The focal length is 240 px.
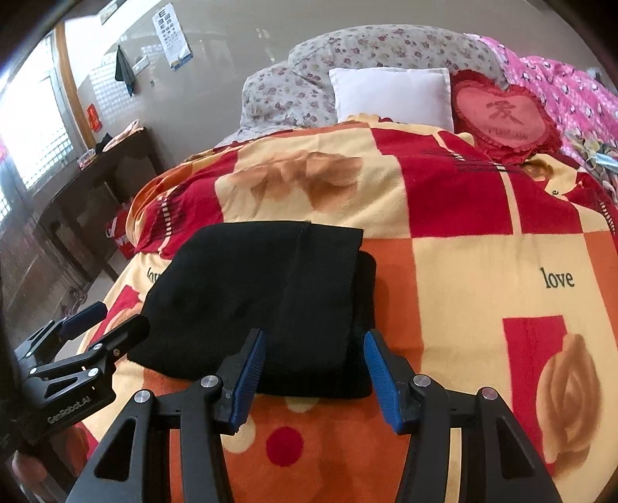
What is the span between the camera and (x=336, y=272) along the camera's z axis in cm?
17.2

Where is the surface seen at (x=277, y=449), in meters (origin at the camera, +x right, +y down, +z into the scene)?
(-0.024, 0.126, 0.137)

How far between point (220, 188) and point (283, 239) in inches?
7.46

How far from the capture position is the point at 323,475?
11.8cm

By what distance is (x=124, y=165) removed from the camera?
1.369 m

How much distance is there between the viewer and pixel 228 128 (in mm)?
1147

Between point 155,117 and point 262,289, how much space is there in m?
1.769

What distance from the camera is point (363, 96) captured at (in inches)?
22.15

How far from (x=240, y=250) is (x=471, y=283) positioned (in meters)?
0.215

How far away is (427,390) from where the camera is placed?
0.221 ft

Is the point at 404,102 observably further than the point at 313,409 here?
Yes

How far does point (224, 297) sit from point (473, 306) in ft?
0.705

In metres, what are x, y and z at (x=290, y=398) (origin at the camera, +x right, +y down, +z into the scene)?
(-0.016, 0.095, 0.164)

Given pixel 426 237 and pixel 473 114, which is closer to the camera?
pixel 426 237

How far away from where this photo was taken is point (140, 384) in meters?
0.191

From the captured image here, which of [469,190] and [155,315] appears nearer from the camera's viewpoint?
[155,315]

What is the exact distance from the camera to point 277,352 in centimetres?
14.4

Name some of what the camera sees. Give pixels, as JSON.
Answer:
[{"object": "ribbed band", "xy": [317, 302]}]
